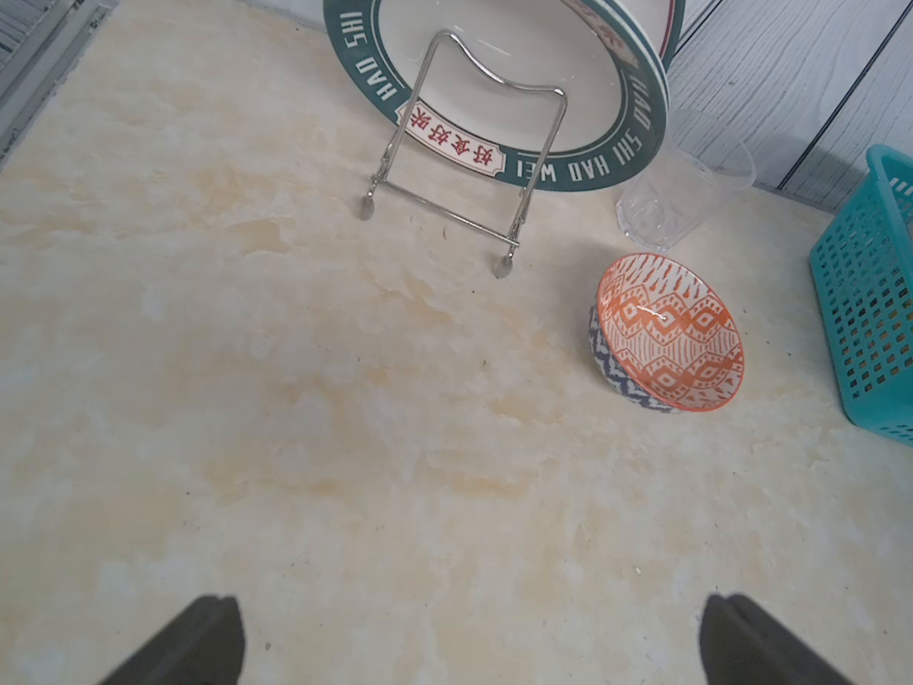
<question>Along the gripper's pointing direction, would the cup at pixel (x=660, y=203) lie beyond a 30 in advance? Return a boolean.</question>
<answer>False</answer>
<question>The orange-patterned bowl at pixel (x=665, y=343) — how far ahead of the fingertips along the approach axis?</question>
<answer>The orange-patterned bowl at pixel (x=665, y=343) is 27.5 cm ahead.</answer>
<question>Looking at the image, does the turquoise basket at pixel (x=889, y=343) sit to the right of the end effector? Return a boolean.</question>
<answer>True</answer>
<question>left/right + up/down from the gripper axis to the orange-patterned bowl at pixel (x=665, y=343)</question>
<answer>Aligning the claw with the orange-patterned bowl at pixel (x=665, y=343) in the gripper's frame takes 16.2 cm to the right and 10.1 cm down.</answer>
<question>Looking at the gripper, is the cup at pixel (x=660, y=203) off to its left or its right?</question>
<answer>Should be right.</answer>
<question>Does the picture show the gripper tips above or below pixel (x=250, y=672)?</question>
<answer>The gripper tips appear above pixel (x=250, y=672) in the picture.</answer>
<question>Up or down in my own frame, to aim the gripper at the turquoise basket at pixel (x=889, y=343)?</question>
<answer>In the gripper frame, pointing straight at the turquoise basket at pixel (x=889, y=343) requires the gripper to move down.</answer>
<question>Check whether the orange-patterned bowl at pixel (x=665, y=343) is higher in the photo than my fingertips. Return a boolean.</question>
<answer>True.</answer>
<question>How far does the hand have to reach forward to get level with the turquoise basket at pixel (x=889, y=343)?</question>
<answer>Looks like 27.5 cm.</answer>
